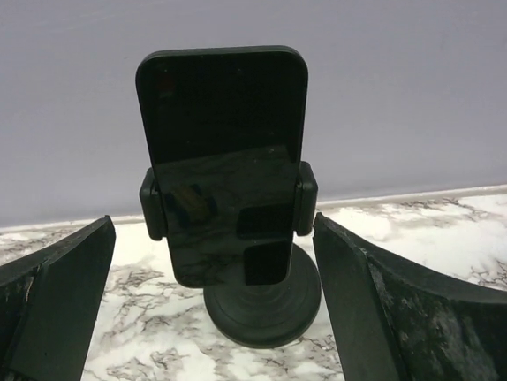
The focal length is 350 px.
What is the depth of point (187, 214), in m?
0.18
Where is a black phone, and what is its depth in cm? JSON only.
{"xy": [223, 162], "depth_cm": 16.2}
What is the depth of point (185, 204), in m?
0.18
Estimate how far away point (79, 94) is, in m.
0.32
